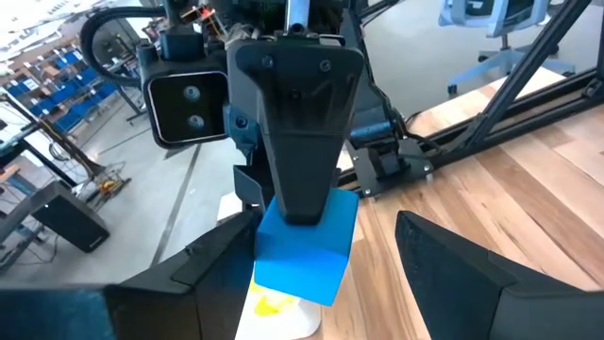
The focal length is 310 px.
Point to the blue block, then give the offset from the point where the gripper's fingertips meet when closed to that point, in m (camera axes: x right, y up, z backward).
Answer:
(304, 247), offset (-0.010, -0.007, 0.003)

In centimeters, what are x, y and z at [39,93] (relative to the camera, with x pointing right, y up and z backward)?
(-401.0, 119.3, -457.6)

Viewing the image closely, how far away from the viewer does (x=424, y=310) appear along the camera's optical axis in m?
0.088

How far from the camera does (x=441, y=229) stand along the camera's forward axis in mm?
89

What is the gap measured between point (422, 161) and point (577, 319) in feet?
1.675

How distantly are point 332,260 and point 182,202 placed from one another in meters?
3.113

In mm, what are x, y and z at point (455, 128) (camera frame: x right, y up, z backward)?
(283, 82, -568)

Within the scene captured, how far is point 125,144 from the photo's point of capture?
524.6 centimetres

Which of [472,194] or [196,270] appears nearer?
[196,270]

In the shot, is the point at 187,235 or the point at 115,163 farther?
the point at 115,163

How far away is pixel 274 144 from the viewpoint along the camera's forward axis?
0.112 metres

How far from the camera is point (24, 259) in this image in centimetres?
360.0

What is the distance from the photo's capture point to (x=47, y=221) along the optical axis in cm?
282.8

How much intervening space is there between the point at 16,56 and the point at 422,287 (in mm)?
6194

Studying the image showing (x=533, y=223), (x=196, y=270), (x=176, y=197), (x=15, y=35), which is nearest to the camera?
(x=196, y=270)

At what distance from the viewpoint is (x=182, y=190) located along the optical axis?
3.185m

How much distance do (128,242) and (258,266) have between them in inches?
129.04

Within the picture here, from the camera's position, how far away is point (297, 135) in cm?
11.4
